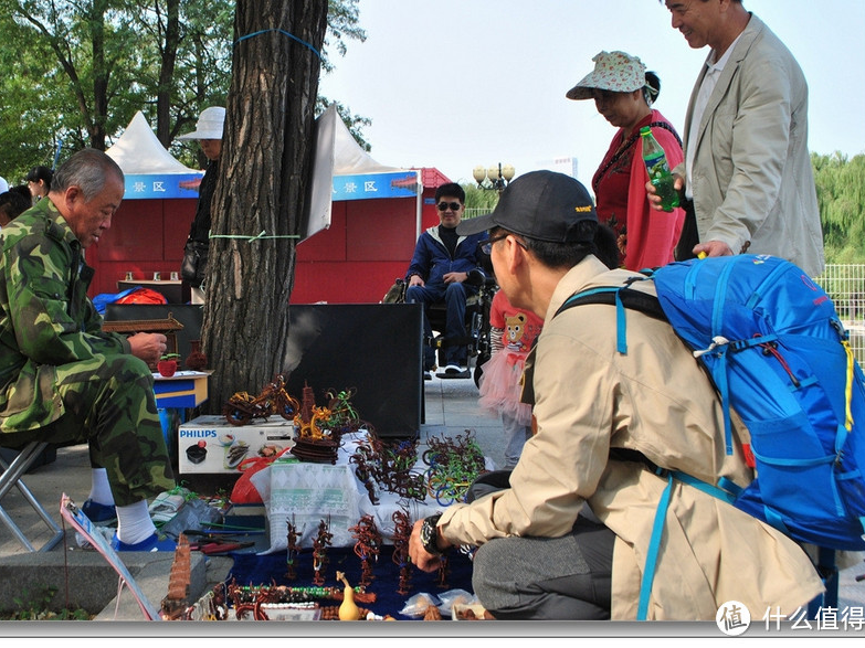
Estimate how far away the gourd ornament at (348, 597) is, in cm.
292.8
